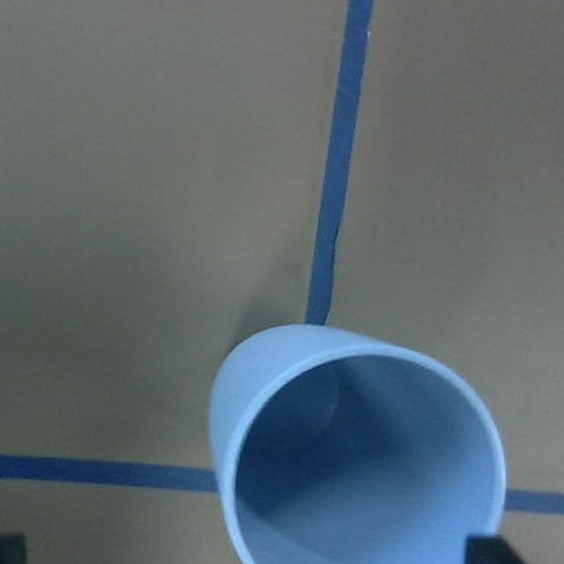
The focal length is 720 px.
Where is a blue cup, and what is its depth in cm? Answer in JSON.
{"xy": [359, 459], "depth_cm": 28.5}
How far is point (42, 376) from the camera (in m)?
0.289
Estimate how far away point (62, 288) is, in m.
0.285
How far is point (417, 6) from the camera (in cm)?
28.3
